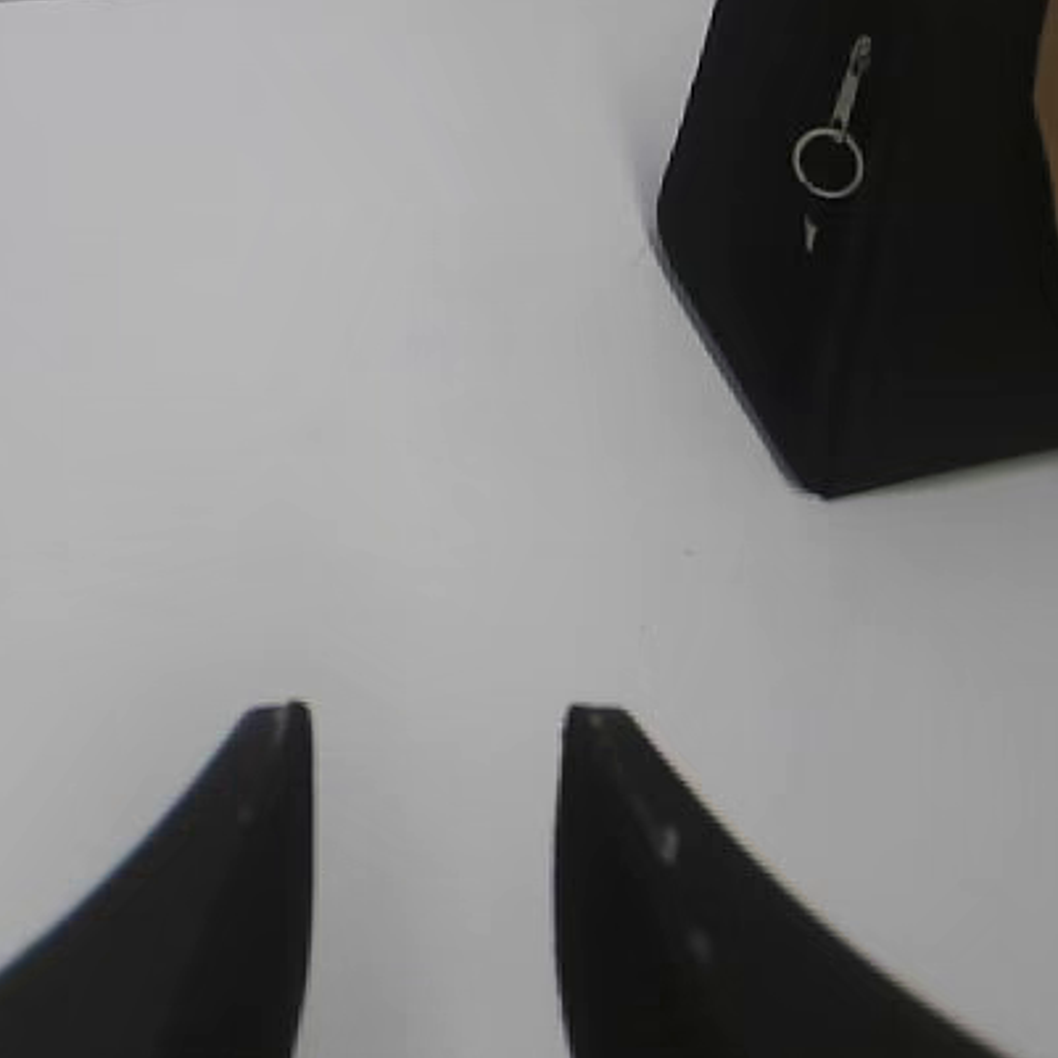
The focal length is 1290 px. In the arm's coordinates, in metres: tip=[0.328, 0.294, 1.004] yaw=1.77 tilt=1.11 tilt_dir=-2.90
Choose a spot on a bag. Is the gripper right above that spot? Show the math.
Bag: pixel (932, 262)
Spot straight below the gripper: below the image
Error right in the image ≈ 0.133 m
Error up in the image ≈ 0.234 m
Image right, in the arm's axes = (cos(yaw), sin(yaw)) = (cos(1.77), sin(1.77)) = (-0.198, 0.980)
Image up, in the arm's axes = (-sin(yaw), cos(yaw)) = (-0.980, -0.198)
Move = error right · image right + error up · image up = 0.133 · (-0.198, 0.980) + 0.234 · (-0.980, -0.198) = (-0.256, 0.084) m
New position = tip + move = (0.328, 0.294) + (-0.256, 0.084) = (0.072, 0.378) m
Length of the move = √((-0.256)² + 0.084²) = 0.269 m
Lined up (within 0.02 m)? 0.269 ≥ 0.02, so no
